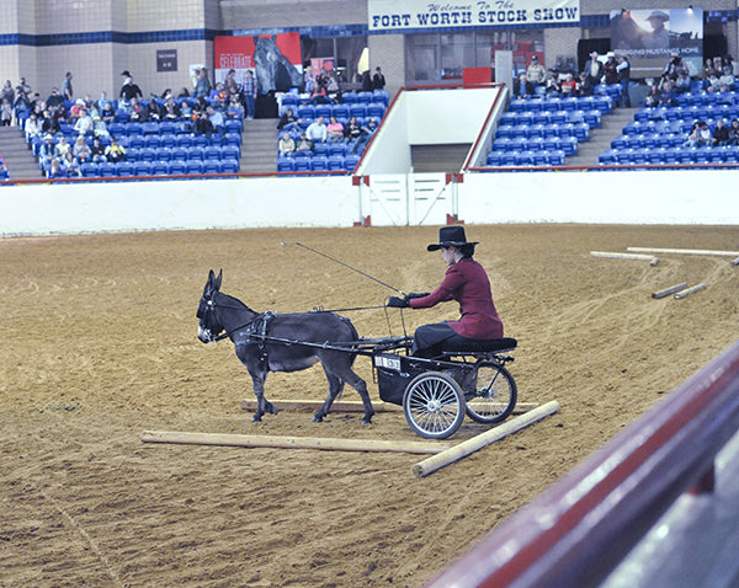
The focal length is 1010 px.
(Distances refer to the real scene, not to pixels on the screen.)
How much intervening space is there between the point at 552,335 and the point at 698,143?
54.6 ft

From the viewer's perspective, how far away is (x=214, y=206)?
87.9 feet

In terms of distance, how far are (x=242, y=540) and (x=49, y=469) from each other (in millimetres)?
2447

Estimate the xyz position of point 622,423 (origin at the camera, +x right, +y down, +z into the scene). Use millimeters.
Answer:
(2096, 1076, 8359)

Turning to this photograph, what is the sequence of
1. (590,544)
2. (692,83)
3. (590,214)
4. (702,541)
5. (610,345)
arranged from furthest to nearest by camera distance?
(692,83)
(590,214)
(610,345)
(702,541)
(590,544)

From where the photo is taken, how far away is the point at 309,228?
26500 mm

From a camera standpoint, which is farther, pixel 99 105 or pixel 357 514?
pixel 99 105

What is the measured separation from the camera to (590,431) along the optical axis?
8156 millimetres

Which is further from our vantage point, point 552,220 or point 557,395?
point 552,220

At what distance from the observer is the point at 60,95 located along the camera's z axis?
3516 cm

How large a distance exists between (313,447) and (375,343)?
1.14 meters

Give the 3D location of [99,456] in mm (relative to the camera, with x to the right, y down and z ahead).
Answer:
(-2170, 1310, 8102)

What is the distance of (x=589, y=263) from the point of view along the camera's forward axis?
60.7ft

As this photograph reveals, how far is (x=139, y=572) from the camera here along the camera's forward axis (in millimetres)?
5547

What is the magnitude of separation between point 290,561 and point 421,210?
843 inches

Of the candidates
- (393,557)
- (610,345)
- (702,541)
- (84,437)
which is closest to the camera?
(702,541)

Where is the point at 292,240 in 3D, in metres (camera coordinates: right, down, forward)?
(-1.81, -1.26, 23.78)

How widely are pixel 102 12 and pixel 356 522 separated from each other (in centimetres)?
3347

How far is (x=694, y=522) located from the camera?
1341 mm

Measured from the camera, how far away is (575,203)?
85.7 feet

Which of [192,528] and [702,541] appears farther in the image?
[192,528]

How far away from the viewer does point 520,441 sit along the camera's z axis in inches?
314

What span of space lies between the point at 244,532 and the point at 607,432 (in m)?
3.29
